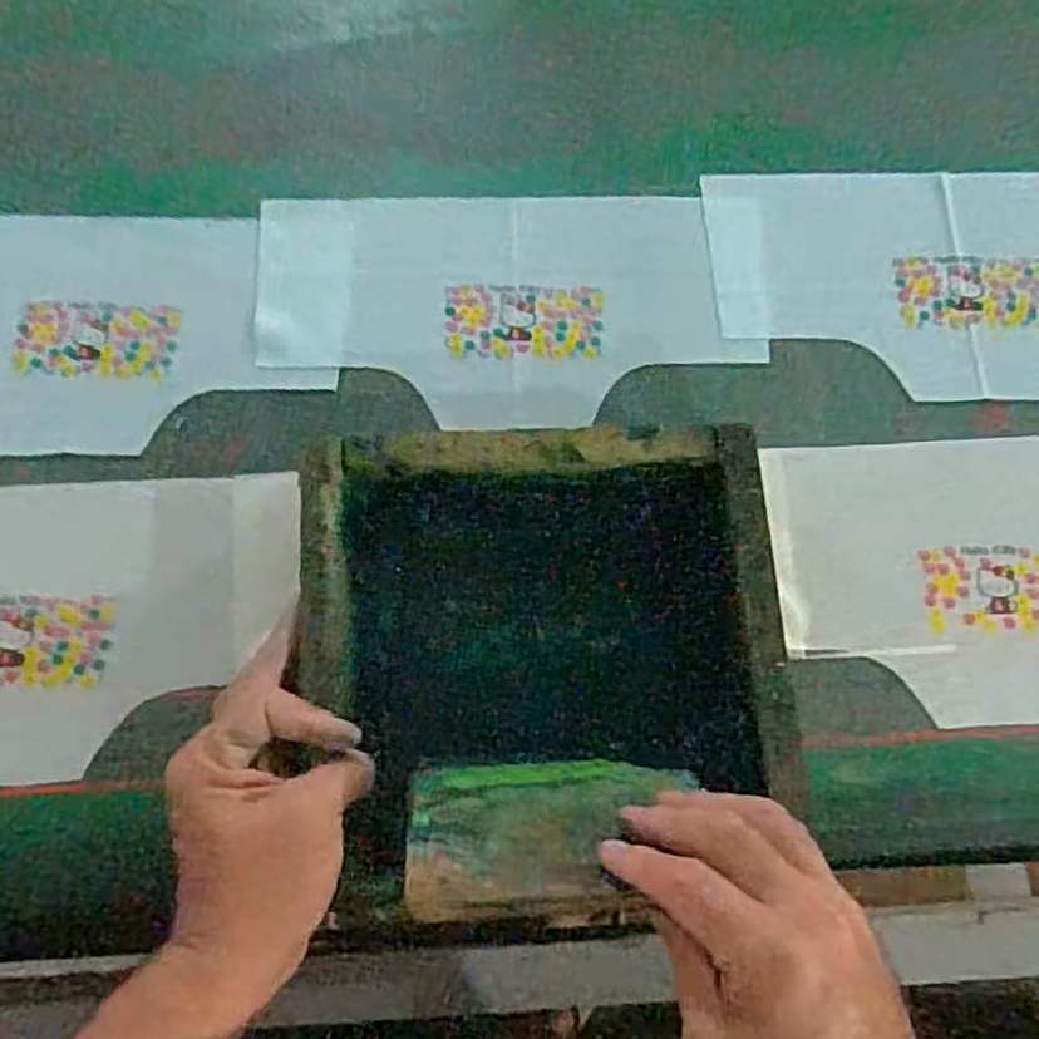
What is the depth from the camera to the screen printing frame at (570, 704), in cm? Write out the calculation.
Opposite edges: (544, 431), (544, 935)
Real span parallel to the image plane ≈ 26.6 cm
Span in pixels = 935 − 431 = 504 px
Focal length ≈ 880 px
Distance = focal length × real span / span in pixels = 880 × 26.6 / 504 = 46.4 cm
